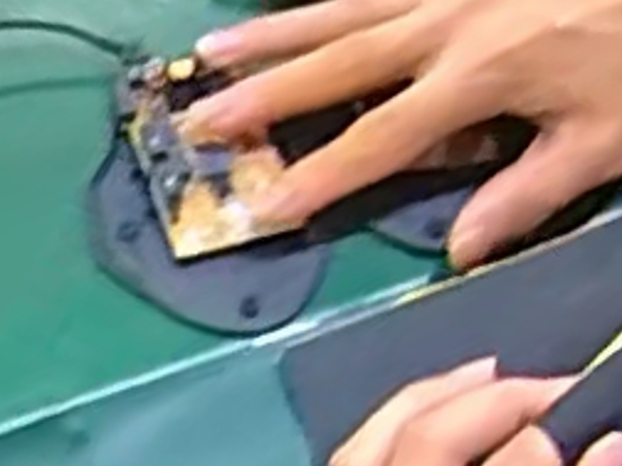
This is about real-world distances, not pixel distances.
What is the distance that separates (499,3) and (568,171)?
5.9cm

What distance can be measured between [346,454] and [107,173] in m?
0.128

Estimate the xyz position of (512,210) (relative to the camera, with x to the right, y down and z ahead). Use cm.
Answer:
(6.5, -0.7, 48.5)

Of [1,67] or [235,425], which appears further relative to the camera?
[1,67]

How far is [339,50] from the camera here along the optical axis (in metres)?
0.486

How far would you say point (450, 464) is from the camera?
431mm

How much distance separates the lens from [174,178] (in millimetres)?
485

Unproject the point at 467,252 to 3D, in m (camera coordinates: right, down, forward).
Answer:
(0.050, 0.006, 0.485)

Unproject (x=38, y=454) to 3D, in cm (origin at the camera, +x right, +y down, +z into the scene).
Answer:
(-8.0, 6.5, 44.2)

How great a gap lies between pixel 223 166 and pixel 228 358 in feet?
0.228

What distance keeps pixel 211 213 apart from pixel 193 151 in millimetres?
23

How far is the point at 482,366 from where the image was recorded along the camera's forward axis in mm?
454

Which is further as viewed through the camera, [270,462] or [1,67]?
[1,67]

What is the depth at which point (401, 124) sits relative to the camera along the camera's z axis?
481 millimetres

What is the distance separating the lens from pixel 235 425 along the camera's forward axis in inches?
17.93

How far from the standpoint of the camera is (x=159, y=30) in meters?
0.551

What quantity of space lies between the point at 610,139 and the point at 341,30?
0.314 feet

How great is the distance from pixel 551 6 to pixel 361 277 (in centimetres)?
10.8

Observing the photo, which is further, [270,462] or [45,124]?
[45,124]

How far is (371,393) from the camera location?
47.0 cm

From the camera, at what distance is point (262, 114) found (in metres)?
0.492
